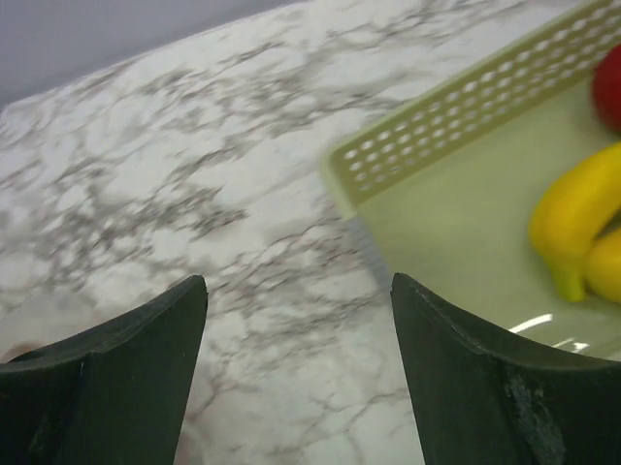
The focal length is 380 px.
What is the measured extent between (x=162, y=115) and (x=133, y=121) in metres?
0.054

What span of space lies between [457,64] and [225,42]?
1.091 feet

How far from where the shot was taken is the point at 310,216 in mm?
377

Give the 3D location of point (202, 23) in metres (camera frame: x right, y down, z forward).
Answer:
(-0.169, -0.322, 0.575)

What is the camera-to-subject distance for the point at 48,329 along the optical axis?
1.447 ft

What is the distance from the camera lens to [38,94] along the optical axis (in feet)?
2.238

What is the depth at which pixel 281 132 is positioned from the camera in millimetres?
437

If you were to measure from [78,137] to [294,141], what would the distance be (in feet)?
1.243

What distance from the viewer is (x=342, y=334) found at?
32.1 centimetres

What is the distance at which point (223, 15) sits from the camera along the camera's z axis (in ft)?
1.848

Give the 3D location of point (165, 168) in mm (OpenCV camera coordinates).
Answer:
(-187, -84, 482)

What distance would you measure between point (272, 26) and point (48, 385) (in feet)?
1.833

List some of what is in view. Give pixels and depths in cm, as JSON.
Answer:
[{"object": "basket", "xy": [456, 116], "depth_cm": 31.4}]

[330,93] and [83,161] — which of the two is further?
[83,161]

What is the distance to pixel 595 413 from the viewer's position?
4.7cm

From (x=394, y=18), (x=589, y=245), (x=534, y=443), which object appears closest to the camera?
(x=534, y=443)

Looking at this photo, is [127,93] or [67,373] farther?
[127,93]

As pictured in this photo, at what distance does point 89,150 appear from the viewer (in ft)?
1.822
